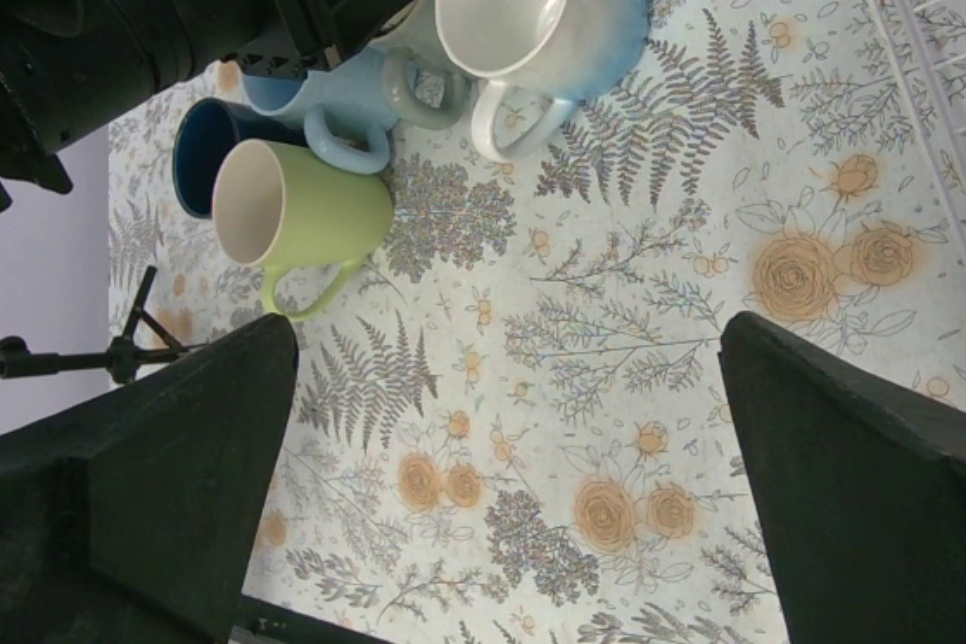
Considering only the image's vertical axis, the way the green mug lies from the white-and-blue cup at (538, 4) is down.
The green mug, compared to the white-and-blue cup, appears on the left side in the image.
